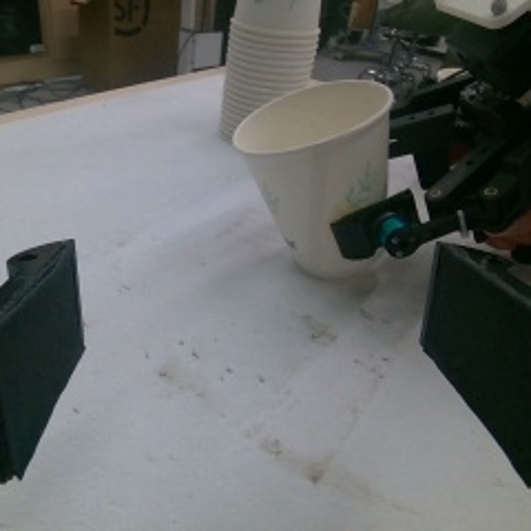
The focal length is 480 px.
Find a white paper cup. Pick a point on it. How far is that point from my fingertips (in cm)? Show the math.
Where the fingertips would meet: pixel (254, 291), depth ≈ 11.2 cm
White paper cup: pixel (328, 140), depth ≈ 20.7 cm
Ahead = object depth − fingertip depth = 20.7 − 11.2 = 9.5 cm
Right of the fingertips ≈ 4.1 cm
Down from the fingertips ≈ -6.0 cm
Distance = √(ahead² + right² + down²) = √(9.5² + 4.1² + (-6.0)²) = 12.0 cm
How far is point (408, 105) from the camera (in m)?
0.27
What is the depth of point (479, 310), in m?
0.09
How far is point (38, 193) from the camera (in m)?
0.31
